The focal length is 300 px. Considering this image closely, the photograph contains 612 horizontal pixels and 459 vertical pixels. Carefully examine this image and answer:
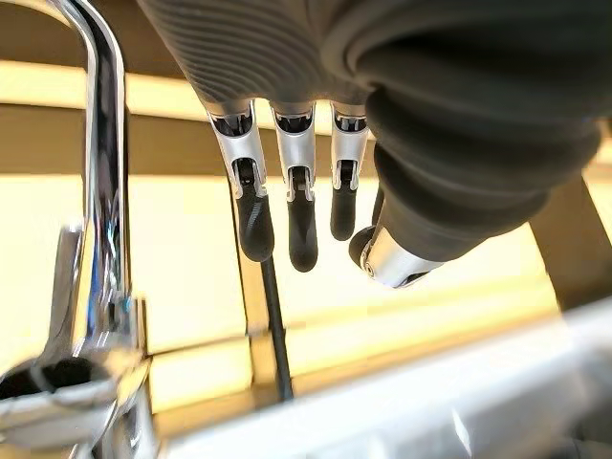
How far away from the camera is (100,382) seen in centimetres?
18.9

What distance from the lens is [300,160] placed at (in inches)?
5.79

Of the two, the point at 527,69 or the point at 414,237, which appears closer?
the point at 527,69

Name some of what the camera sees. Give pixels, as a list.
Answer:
- chrome tap [105,191]

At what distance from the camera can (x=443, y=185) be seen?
0.210ft

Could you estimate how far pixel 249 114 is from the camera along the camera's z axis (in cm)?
11.6

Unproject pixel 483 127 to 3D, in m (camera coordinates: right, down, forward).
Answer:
(0.031, -0.021, 0.054)

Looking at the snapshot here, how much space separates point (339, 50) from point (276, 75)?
0.026 m

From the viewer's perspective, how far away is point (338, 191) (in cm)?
16.9

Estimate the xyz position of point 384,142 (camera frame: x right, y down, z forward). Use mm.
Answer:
(16, -23, 65)

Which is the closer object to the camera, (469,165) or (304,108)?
(469,165)

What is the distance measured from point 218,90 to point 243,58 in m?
0.019

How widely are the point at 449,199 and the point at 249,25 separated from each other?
0.058 metres

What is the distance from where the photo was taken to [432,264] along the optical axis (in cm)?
9.8

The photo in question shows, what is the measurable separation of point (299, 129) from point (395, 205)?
0.074 metres

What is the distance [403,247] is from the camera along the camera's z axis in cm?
9.4

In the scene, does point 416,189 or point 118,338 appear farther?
point 118,338

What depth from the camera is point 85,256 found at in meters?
0.209
